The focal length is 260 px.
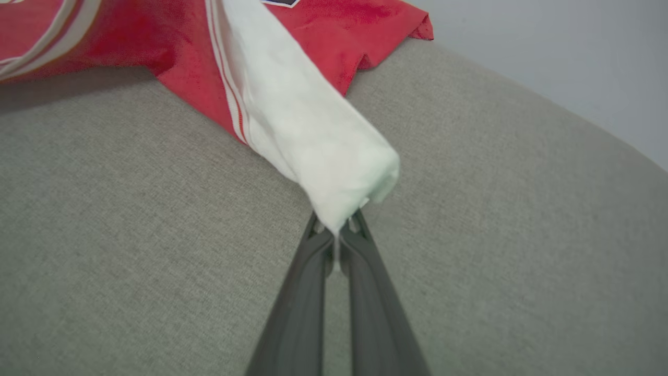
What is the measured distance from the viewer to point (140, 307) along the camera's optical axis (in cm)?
13.5

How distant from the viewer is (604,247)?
0.19 m

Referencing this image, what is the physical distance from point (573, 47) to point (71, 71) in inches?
22.57

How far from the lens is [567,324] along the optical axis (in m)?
0.16

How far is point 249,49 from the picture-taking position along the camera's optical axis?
0.11m

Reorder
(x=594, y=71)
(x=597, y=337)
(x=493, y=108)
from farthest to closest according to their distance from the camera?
(x=594, y=71) → (x=493, y=108) → (x=597, y=337)

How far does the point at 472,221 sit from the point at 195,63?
235 millimetres

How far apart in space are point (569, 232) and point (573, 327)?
70 millimetres

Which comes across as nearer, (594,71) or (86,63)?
(86,63)

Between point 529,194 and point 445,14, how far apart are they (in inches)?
13.27

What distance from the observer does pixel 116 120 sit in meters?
0.17

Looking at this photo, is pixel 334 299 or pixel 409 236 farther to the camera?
pixel 409 236

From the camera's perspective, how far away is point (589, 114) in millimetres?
388

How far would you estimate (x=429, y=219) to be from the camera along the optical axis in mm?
176

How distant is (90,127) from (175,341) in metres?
0.15

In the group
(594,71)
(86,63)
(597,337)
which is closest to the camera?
(597,337)

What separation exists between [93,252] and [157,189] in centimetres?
4.9

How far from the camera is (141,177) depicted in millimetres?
161

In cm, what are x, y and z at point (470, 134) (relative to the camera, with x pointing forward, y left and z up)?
(21.8, -11.9, 4.5)

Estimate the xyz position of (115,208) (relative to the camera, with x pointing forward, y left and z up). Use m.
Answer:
(0.152, 0.133, -0.014)

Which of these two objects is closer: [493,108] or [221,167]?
[221,167]

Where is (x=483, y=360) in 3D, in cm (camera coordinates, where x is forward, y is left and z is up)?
(14.5, -8.8, -10.2)

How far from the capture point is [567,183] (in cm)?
21.4
